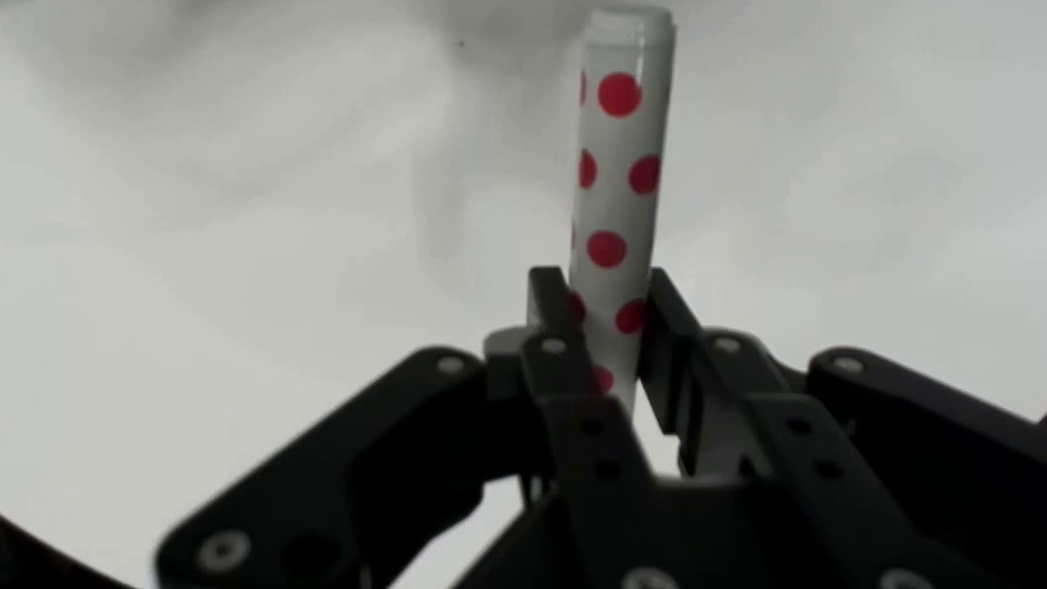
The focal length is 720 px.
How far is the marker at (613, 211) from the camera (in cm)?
14.4
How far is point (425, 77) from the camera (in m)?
0.274
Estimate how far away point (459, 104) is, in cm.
27.8
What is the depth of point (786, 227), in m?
0.294
